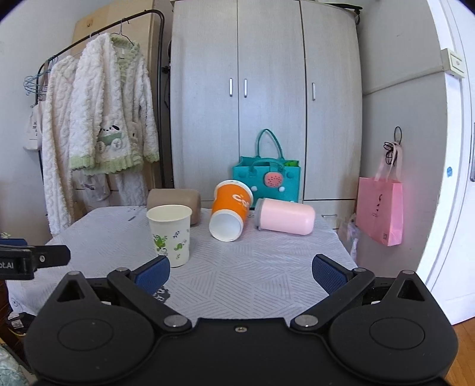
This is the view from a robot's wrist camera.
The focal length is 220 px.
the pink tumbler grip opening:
6 cm.
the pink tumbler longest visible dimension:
12 cm.
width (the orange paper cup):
7 cm.
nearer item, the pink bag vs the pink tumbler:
The pink tumbler.
